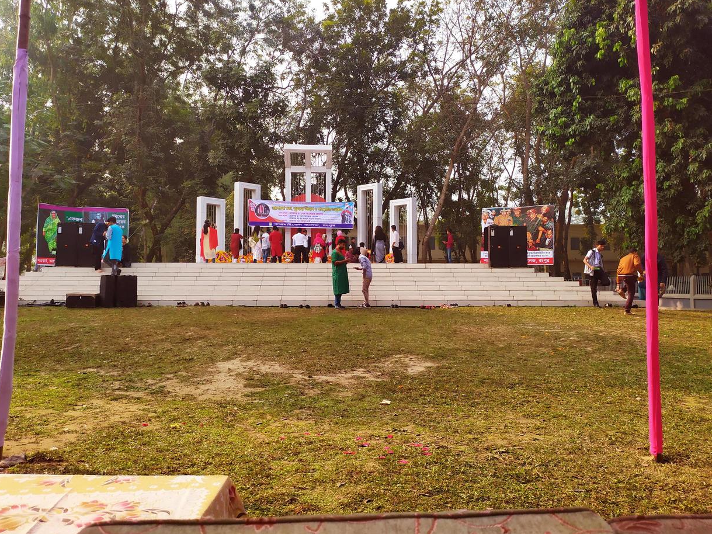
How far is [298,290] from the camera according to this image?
14.5m

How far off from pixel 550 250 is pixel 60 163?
20.7m

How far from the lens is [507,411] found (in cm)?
434

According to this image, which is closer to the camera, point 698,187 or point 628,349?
point 628,349

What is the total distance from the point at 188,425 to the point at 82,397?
4.82ft

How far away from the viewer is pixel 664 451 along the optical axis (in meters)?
3.36

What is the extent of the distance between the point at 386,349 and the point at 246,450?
399 centimetres

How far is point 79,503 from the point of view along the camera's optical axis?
1.54m

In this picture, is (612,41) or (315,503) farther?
(612,41)

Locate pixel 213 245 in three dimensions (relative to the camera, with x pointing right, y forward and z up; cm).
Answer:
(-492, 1868, 74)

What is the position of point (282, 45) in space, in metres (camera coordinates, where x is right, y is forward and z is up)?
(-3.69, 27.02, 11.11)

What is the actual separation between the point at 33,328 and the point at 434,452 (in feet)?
26.2

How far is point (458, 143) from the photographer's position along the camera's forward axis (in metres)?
25.3

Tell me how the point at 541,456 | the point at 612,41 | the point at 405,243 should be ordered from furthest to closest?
the point at 405,243, the point at 612,41, the point at 541,456

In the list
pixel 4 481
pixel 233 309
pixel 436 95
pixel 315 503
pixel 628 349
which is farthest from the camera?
pixel 436 95

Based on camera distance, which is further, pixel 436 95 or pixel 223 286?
pixel 436 95

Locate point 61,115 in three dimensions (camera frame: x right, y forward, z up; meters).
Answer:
(-13.61, 24.74, 6.97)

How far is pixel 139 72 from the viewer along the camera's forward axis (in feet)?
82.5

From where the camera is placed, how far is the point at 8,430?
12.3 ft

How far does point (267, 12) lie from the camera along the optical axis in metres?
26.8

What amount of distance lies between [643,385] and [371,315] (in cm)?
627

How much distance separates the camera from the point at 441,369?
5.98m

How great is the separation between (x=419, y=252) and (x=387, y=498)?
2958 centimetres
